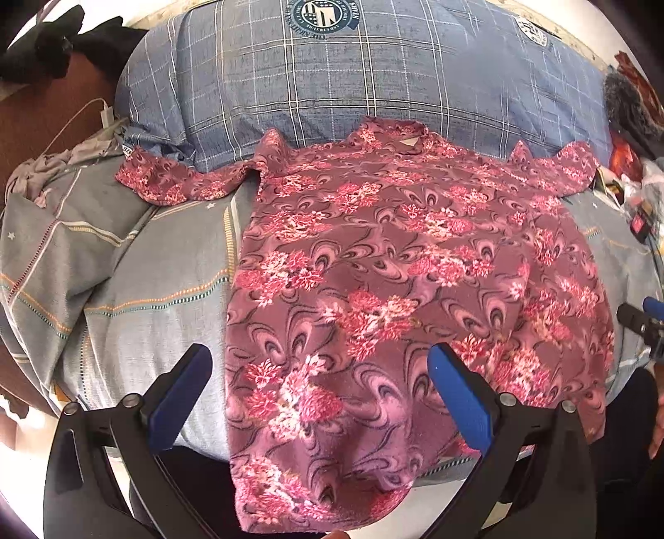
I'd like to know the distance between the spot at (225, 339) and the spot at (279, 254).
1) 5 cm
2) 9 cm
2)

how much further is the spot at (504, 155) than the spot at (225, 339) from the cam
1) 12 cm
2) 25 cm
2)

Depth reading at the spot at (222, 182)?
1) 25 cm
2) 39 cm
2)

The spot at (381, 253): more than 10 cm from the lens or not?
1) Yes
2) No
1)

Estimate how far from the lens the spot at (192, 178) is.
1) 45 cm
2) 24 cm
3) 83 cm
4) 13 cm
1)

